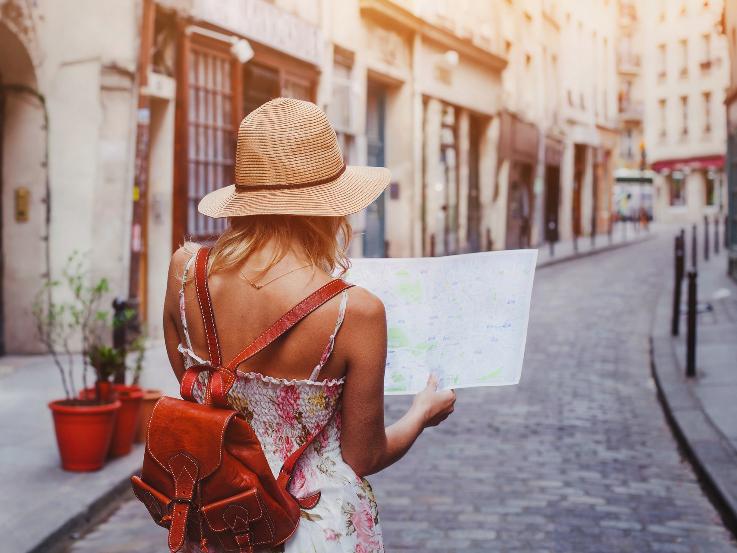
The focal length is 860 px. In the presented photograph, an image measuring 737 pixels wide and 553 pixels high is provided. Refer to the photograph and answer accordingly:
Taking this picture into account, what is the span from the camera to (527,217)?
2861 centimetres

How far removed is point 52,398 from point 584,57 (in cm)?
3235

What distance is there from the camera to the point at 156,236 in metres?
10.9

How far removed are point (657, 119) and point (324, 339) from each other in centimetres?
5255

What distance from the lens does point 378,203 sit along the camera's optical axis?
63.3 ft

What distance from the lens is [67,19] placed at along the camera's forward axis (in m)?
9.25

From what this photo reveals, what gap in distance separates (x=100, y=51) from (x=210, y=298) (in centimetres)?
847

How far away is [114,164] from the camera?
9.52 meters

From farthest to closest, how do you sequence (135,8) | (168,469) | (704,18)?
(704,18), (135,8), (168,469)

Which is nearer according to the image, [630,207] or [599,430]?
[599,430]

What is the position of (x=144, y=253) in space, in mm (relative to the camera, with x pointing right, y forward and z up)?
(-2800, 10776, 289)

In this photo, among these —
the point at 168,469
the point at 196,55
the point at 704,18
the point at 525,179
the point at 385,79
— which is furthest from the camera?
the point at 704,18

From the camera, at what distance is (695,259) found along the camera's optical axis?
19.2 metres

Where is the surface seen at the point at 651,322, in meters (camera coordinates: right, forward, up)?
(4.04, 12.23, -0.65)

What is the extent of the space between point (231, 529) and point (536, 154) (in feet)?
93.6

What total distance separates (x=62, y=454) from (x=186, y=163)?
652cm

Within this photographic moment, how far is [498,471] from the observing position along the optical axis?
18.0 feet

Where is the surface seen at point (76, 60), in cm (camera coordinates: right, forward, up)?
(-316, 931, 234)

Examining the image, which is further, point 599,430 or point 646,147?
point 646,147

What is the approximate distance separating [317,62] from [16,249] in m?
7.46

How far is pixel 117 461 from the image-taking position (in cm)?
543

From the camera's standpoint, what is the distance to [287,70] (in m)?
14.2

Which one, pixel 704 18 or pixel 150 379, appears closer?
pixel 150 379
